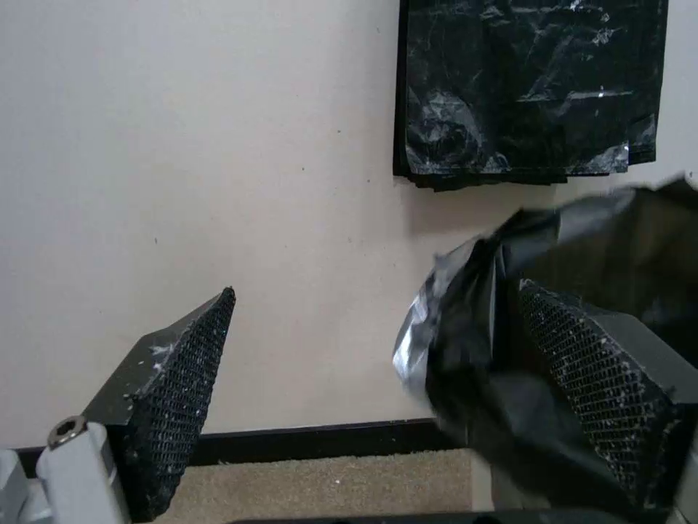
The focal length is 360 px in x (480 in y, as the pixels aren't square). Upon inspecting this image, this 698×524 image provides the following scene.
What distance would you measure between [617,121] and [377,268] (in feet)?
1.222

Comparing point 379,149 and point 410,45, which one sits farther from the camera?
point 379,149

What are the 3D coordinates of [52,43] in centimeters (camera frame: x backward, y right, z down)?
(-52.5, -44.6, -25.2)

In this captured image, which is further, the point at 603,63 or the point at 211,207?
the point at 211,207

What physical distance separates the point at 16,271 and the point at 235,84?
0.466 metres

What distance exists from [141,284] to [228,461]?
0.301 meters

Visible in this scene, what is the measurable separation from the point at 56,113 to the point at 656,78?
872 millimetres

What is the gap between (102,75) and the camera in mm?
537

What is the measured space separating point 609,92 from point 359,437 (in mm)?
568

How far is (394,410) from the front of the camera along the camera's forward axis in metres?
0.667

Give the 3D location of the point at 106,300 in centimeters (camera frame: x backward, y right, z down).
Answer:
(-62.3, -43.1, 4.6)

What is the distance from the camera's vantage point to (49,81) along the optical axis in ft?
1.764

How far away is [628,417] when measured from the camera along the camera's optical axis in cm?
8.1

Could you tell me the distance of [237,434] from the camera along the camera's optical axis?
0.681 meters

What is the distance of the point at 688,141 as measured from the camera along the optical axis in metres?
0.554

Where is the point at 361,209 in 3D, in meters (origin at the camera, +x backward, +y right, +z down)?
(-0.588, 0.022, -0.070)

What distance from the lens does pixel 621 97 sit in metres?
0.464

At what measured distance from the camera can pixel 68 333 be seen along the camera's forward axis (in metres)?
0.638

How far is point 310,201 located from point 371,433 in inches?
13.59

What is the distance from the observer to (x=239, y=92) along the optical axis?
54.5cm
